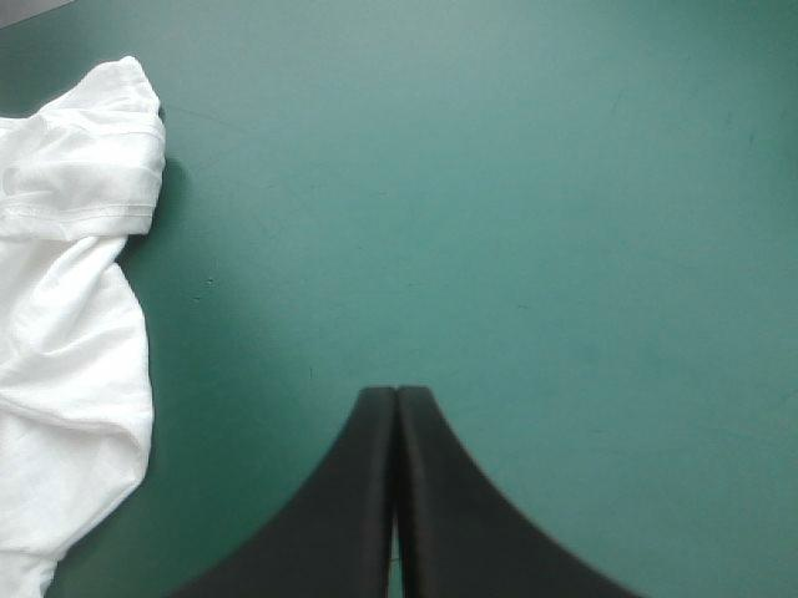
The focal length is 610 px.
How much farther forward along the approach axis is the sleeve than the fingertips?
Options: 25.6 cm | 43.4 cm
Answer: 25.6 cm
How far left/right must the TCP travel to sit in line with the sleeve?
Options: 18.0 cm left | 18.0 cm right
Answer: 18.0 cm left
